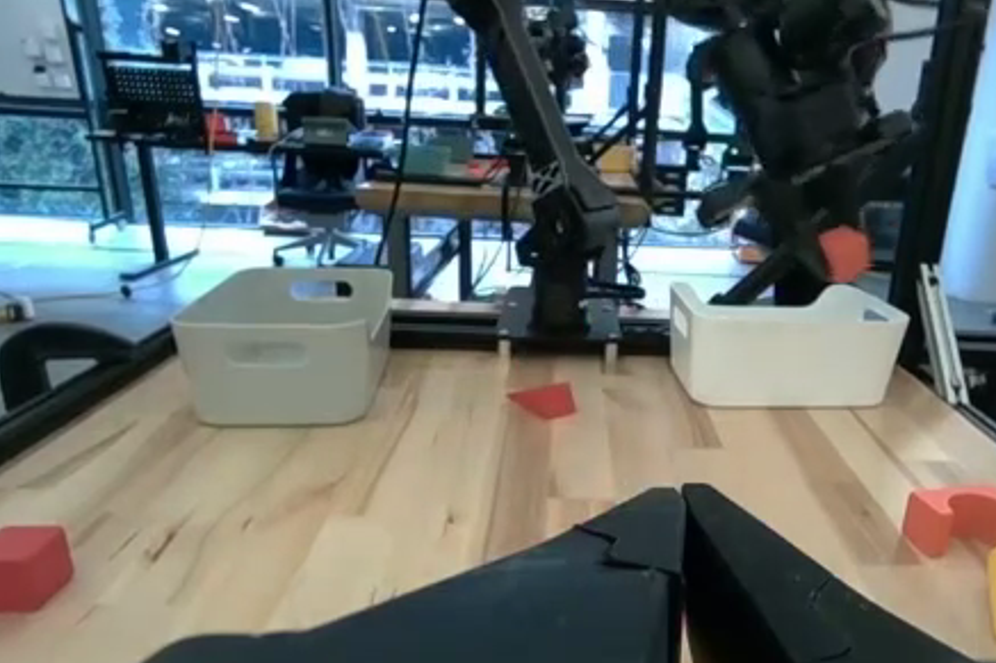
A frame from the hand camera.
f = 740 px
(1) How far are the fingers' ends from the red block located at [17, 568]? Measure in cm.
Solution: 38.2
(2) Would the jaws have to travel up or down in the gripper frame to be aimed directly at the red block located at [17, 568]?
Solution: down
